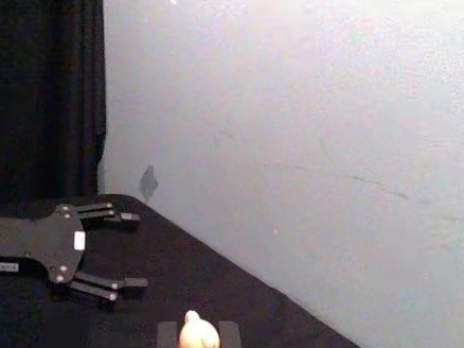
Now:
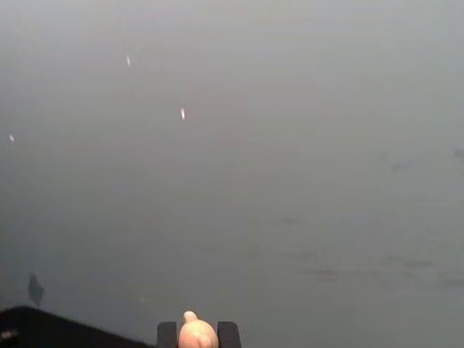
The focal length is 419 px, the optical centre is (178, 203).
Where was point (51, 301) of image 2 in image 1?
[161, 200]
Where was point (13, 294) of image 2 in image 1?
[123, 180]
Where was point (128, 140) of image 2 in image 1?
[335, 24]
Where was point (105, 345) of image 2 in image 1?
[213, 266]
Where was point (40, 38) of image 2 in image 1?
out of view
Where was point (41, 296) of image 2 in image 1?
[153, 191]
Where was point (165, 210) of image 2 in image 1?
[355, 129]
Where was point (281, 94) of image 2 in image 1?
out of view
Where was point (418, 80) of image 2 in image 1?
out of view
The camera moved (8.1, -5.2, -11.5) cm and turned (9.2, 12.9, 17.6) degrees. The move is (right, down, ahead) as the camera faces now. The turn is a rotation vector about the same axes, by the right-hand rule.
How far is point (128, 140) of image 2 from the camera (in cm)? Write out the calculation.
In image 1: (335, 24)
Lens distortion: small
Without the rotation = (335, 24) rotated by (-9.2, -12.9, -17.6) degrees = (185, 83)
Shift in x = 185 - 128 = 57 px
Pixels from centre = 185 - 178 = 7 px
Depth = (focal length * move right - pixels from centre * move ahead) / shift = (419 * 8.1 - 7 * (-11.5)) / 57 = (3393.9 - (-80.5)) / 57 = 3474.4 / 57 = 61.0 cm
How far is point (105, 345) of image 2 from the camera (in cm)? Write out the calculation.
In image 1: (213, 266)
Lens distortion: small
Without the rotation = (213, 266) rotated by (-9.2, -12.9, -17.6) degrees = (148, 337)
Shift in x = 148 - 105 = 43 px
Pixels from centre = 148 - 178 = -30 px
Depth = (focal length * move right - pixels from centre * move ahead) / shift = (419 * 8.1 - (-30) * (-11.5)) / 43 = (3393.9 - 345) / 43 = 3048.9 / 43 = 70.9 cm
